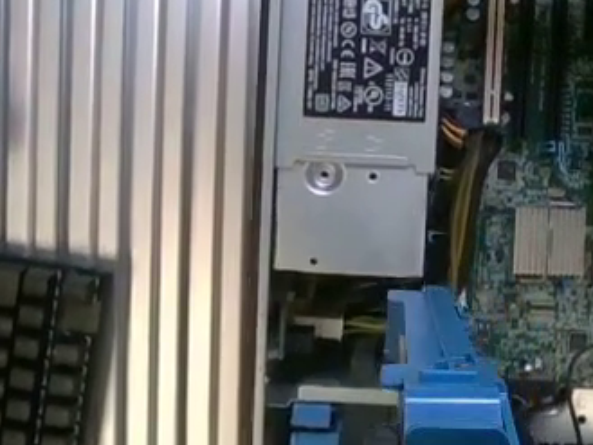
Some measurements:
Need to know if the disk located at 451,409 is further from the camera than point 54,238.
no
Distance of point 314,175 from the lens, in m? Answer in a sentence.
In this image, the depth of point 314,175 is roughly 0.298 m.
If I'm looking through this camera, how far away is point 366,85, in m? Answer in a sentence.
From the viewpoint of this photo, point 366,85 is 0.291 m away.
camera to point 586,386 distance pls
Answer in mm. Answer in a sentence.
Looking through the camera, point 586,386 is about 431 mm away.
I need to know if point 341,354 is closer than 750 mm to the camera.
yes
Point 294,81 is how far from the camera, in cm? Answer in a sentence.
In camera coordinates, point 294,81 has a depth of 29.5 cm.
